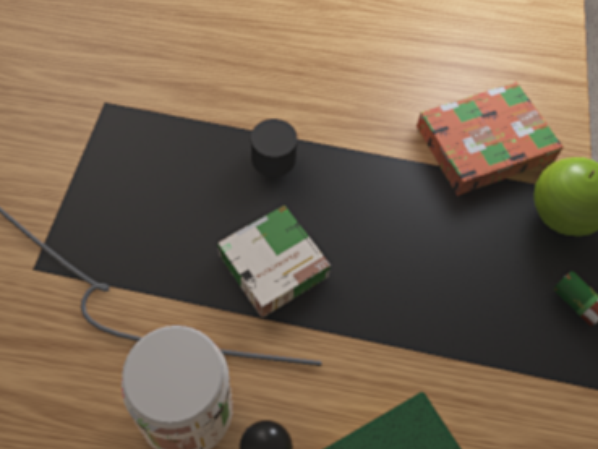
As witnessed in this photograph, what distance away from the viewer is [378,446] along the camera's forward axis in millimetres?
623

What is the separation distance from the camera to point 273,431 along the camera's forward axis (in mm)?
621

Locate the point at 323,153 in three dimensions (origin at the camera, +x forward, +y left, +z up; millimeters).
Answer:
(812, -27, 80)

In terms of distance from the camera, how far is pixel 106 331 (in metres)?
0.698

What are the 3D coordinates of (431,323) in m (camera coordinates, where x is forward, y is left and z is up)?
(0.721, -0.130, -0.096)

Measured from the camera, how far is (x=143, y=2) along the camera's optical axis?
91.1cm

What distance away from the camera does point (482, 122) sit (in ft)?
2.645

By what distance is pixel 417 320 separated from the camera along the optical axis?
28.41 inches

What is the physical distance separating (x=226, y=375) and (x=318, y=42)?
464 millimetres

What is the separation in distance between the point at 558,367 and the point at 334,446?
0.238 m

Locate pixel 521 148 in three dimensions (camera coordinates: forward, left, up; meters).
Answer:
(0.792, -0.240, 0.083)

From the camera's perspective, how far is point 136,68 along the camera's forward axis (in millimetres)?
859

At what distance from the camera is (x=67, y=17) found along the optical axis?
894 millimetres

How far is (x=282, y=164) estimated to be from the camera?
77.5 centimetres
